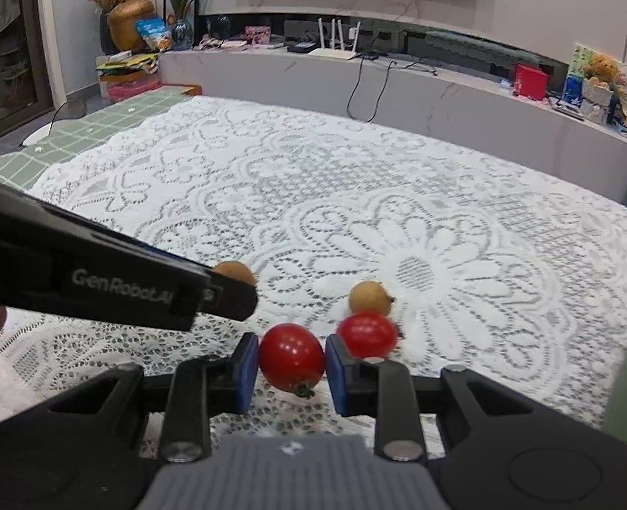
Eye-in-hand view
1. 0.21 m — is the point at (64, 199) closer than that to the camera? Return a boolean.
False
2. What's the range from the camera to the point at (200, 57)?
The depth is 172.0 cm.
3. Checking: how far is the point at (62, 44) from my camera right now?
Around 188.9 cm.
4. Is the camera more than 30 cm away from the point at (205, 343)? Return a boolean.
False
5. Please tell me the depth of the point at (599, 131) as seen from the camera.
I'd estimate 110.4 cm.
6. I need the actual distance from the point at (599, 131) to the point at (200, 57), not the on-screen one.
Best guess: 189.9 cm.
